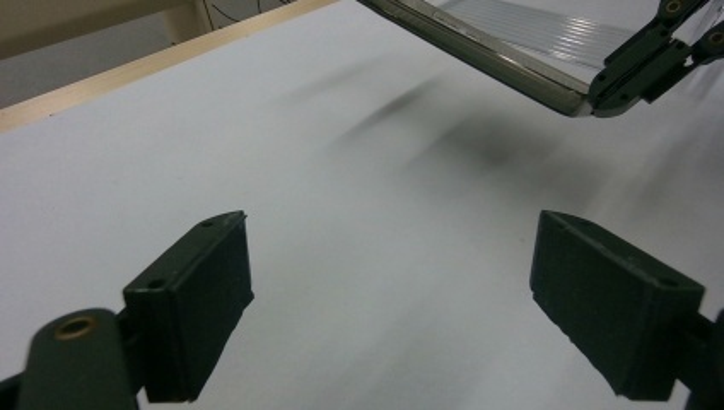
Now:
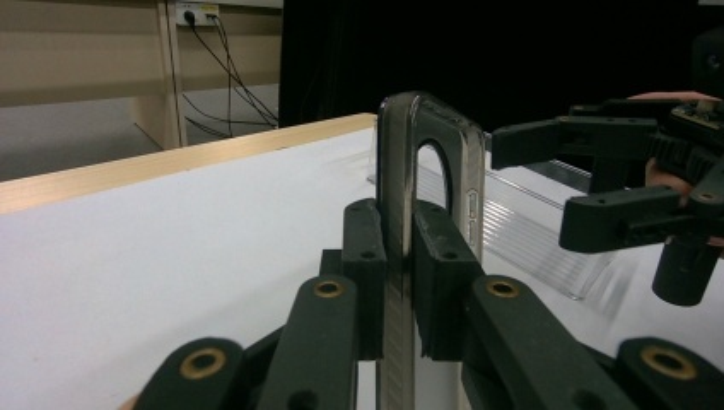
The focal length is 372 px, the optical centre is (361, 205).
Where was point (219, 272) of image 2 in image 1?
[302, 107]
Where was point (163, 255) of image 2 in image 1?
[249, 101]
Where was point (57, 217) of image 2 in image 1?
[152, 86]
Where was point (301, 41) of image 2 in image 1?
out of view
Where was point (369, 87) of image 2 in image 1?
out of view
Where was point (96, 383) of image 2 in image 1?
[231, 187]
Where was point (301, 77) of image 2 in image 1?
out of view
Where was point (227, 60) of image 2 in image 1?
out of view
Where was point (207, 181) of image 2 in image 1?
[268, 42]
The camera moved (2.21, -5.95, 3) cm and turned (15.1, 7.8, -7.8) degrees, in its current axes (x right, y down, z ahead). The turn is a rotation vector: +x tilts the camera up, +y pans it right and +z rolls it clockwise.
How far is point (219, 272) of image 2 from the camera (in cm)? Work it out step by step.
In image 1: (302, 107)
Lens distortion: small
With the camera's turn undone = (302, 107) rotated by (-15.1, -7.8, 7.8) degrees = (259, 195)
Parallax in y = 195 - 272 = -77 px
Pixels from centre = 195 - 205 = -10 px
Depth = (focal length × move down - pixels from centre × move ahead) / parallax = (372 × (-5.95) - (-10) × 3) / (-77) = (-2213.4 - (-30)) / (-77) = -2183.4 / (-77) = 28.4 cm
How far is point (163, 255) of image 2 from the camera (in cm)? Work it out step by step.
In image 1: (249, 101)
Lens distortion: small
With the camera's turn undone = (249, 101) rotated by (-15.1, -7.8, 7.8) degrees = (206, 181)
Parallax in y = 181 - 255 = -74 px
Pixels from centre = 181 - 205 = -24 px
Depth = (focal length × move down - pixels from centre × move ahead) / parallax = (372 × (-5.95) - (-24) × 3) / (-74) = (-2213.4 - (-72)) / (-74) = -2141.4 / (-74) = 28.9 cm
